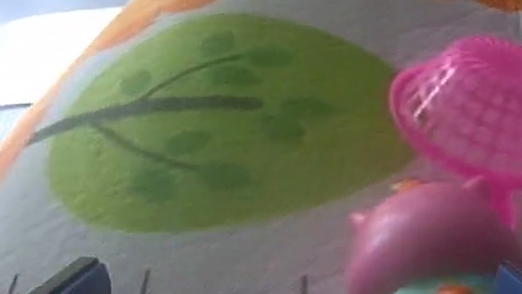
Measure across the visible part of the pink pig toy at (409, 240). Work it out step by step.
Real span ≈ 4.5 cm
Opposite edges: (349, 260), (498, 212)
Span in the image = √((498 - 349)² + (260 - 212)²) = 157 px
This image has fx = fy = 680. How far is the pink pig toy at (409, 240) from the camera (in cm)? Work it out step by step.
Distance from the camera = focal length × real span / span in the image = 680 × 4.5 / 157 = 19.5 cm
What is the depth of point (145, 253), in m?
0.221
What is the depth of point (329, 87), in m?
0.293
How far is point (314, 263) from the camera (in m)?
0.218
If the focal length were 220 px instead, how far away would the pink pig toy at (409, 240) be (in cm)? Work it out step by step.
Distance from the camera = focal length × real span / span in the image = 220 × 4.5 / 157 = 6.3 cm
